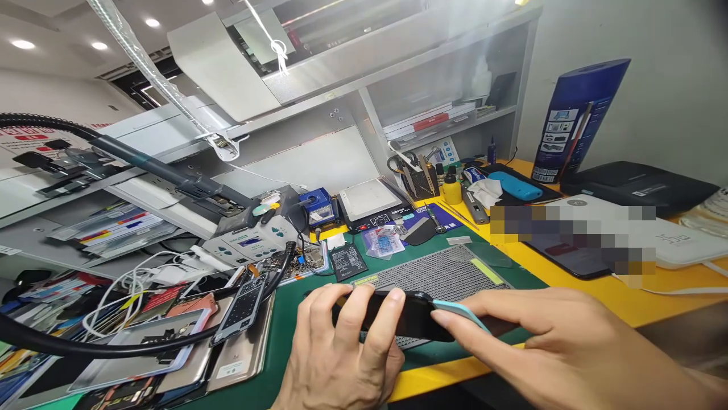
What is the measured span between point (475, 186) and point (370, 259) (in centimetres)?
30.1

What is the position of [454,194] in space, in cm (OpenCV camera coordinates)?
(20.2, -3.1, 39.5)

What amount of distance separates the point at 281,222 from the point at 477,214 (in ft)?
1.312

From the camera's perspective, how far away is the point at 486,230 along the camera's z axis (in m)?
0.333

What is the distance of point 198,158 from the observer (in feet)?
1.654

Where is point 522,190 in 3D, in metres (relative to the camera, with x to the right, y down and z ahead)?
(0.298, -0.036, 0.337)

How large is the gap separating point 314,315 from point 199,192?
388mm

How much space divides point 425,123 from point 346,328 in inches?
17.23

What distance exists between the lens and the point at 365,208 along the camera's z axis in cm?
43.1

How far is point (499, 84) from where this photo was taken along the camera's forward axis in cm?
38.0

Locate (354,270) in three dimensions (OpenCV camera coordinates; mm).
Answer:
(-12, 164, 344)

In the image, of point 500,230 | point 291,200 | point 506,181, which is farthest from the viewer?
point 291,200

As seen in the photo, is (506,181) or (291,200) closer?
(506,181)

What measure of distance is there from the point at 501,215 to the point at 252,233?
0.495m

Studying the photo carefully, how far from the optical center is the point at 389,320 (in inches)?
5.46

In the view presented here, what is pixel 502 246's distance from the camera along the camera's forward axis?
29.6 cm

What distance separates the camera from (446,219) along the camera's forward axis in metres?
0.380

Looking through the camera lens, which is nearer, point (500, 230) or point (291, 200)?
point (500, 230)

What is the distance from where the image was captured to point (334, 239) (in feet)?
1.483

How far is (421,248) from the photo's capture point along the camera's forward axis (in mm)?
344

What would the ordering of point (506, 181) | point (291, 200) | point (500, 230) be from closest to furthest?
point (500, 230), point (506, 181), point (291, 200)

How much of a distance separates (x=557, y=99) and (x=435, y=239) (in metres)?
0.345
